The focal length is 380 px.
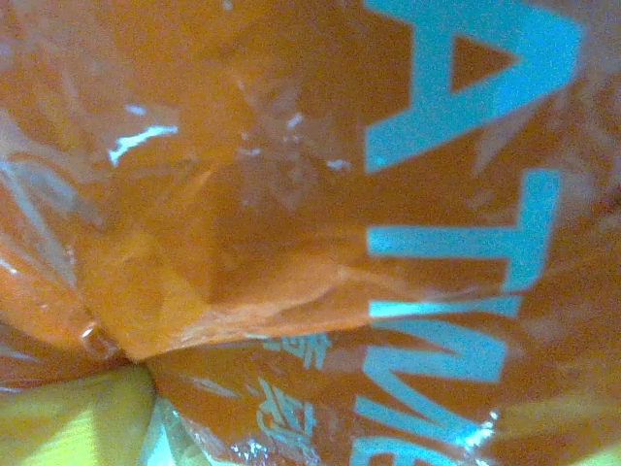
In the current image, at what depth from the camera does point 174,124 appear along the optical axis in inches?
2.45

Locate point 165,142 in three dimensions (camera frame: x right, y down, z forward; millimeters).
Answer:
(-23, -15, 63)

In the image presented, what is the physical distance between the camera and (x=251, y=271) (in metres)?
0.068

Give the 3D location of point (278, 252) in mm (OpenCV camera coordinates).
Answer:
(-5, 3, 68)

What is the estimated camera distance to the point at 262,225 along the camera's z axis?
0.217 ft

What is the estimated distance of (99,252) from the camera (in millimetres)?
68

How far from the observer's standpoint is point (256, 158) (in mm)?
63

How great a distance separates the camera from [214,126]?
0.203 feet

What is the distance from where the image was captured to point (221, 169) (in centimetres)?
6.3

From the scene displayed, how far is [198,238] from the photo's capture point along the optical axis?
6.5 cm

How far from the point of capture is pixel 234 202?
2.54 inches

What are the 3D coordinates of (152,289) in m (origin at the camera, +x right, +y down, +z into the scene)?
(-0.028, 0.010, 0.069)
